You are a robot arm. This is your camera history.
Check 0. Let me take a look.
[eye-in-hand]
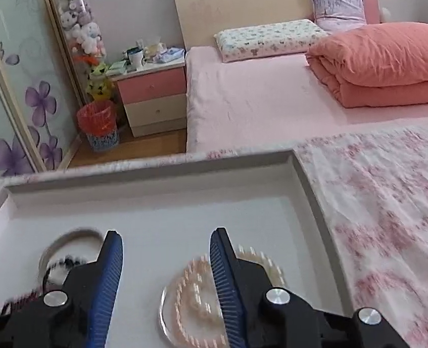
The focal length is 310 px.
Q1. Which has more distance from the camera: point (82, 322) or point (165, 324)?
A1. Point (165, 324)

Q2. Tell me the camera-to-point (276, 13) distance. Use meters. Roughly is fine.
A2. Around 1.9 m

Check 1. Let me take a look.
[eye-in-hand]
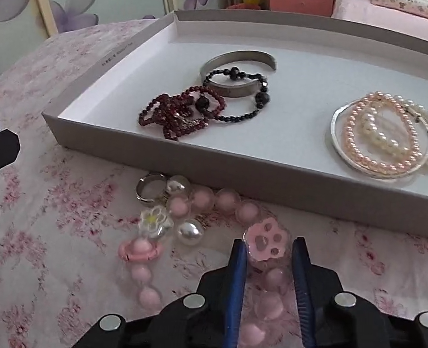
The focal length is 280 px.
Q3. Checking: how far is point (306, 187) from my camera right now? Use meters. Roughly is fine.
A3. Around 0.1 m

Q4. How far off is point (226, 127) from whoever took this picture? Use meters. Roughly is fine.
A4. Around 0.2 m

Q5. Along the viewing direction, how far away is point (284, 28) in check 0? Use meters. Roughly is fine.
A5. Around 1.7 m

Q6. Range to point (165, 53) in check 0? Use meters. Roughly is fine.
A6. Around 1.9 m

